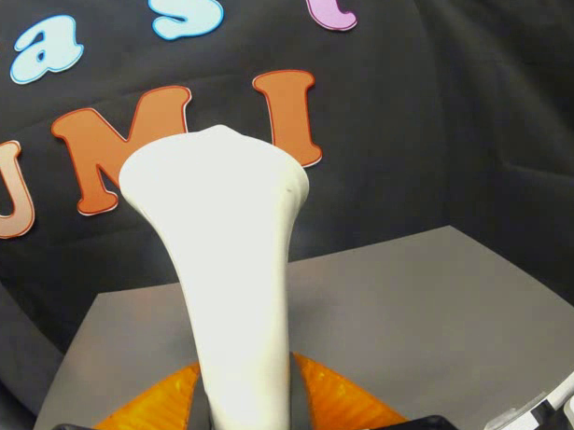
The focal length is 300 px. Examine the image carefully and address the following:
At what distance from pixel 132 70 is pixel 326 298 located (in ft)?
2.445

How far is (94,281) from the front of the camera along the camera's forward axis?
0.739 meters

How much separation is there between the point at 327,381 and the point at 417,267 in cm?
30.3

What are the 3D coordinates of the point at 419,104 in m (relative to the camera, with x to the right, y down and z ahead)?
(0.485, -0.451, 0.930)

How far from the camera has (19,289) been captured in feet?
2.114

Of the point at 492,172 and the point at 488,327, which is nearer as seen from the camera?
the point at 488,327

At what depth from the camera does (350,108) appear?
86.8cm

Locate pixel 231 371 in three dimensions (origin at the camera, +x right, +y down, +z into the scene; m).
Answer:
(-0.020, 0.070, 0.101)

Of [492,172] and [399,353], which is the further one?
[492,172]

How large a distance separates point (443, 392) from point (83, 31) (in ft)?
3.462

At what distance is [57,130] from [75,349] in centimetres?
63.7

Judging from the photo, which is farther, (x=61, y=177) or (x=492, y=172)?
(x=492, y=172)

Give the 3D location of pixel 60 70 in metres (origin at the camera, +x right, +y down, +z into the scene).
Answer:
(-0.572, -0.456, 0.522)

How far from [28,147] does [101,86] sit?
10.73 inches

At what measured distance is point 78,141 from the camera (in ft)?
1.980

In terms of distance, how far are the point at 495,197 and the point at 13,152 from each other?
148.1cm

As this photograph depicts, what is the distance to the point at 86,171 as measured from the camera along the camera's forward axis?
63.7 centimetres

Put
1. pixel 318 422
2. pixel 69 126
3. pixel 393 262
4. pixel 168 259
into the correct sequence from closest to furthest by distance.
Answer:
pixel 318 422
pixel 393 262
pixel 69 126
pixel 168 259

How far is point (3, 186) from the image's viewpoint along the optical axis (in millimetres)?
540

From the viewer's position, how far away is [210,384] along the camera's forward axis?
101mm

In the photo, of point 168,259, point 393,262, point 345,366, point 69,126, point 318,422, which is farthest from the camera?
point 168,259

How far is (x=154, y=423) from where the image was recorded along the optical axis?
7.0cm

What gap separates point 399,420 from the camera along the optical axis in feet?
0.241
